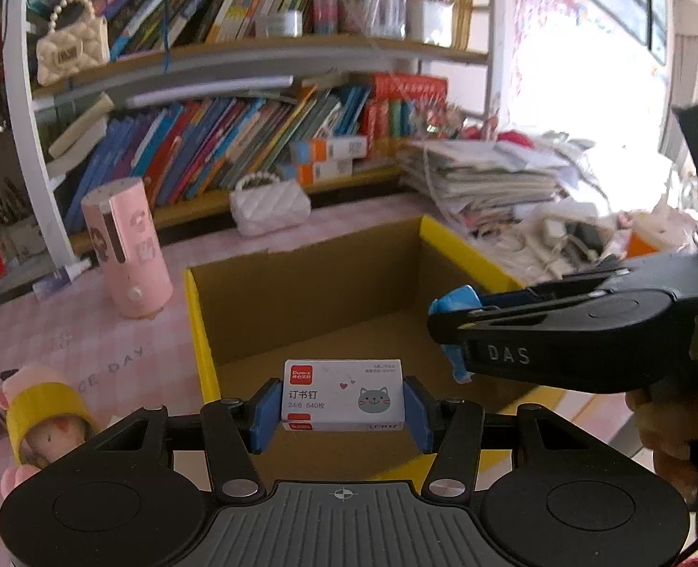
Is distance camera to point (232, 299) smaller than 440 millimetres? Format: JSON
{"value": true}

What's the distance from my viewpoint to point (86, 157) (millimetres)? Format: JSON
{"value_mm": 472}

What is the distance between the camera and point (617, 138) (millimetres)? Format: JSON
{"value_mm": 1543}

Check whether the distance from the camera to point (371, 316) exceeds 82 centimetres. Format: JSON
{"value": false}

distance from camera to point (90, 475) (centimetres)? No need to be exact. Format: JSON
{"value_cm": 5}

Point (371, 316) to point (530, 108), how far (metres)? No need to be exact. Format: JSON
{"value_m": 1.29}

